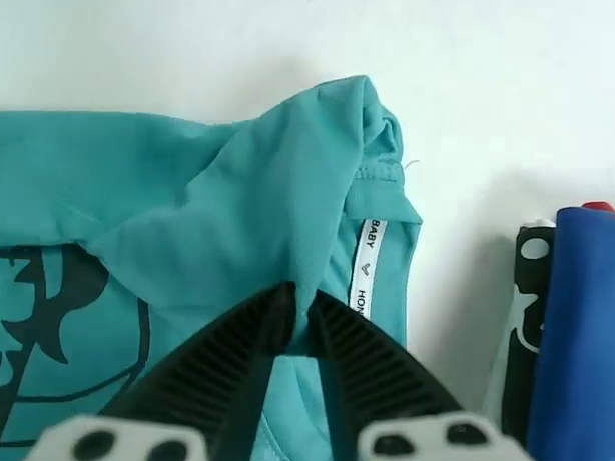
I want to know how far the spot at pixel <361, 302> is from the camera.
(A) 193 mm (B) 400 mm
(A)

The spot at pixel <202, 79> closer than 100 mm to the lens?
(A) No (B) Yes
(A)

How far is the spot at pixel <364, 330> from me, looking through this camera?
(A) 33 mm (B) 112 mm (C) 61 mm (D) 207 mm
(B)

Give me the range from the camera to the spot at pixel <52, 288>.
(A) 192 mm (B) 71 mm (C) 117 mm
(A)

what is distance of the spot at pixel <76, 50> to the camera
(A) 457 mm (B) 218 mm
(B)

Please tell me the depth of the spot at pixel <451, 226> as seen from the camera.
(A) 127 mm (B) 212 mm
(B)

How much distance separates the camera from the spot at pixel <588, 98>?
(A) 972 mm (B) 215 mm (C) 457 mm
(B)

